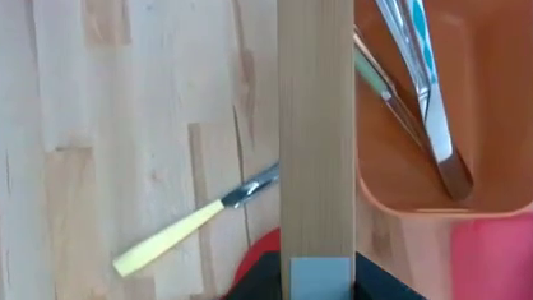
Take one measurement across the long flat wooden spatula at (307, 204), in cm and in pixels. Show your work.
True span ≈ 1.5 cm
Edge pixels: (281, 204), (355, 204)
Span in the image = 355 − 281 = 74 px
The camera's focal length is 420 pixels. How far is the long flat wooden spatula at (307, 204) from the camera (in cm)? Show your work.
Depth = focal length × true span ÷ span in the image = 420 × 1.5 ÷ 74 = 8.5 cm
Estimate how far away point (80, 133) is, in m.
0.377
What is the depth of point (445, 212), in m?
0.313
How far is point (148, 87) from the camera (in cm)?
38.2
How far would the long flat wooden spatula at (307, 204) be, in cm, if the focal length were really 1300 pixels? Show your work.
Depth = focal length × true span ÷ span in the image = 1300 × 1.5 ÷ 74 = 26.4 cm
